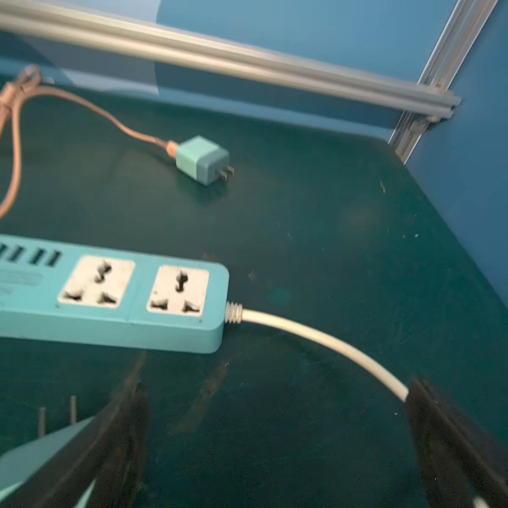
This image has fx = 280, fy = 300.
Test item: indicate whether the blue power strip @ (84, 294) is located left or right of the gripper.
Left
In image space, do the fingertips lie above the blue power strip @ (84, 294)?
No
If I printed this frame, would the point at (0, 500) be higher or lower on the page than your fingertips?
Lower
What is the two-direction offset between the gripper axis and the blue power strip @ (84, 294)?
Left: 118mm and down: 20mm
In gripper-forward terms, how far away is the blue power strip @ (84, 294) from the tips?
About 80mm
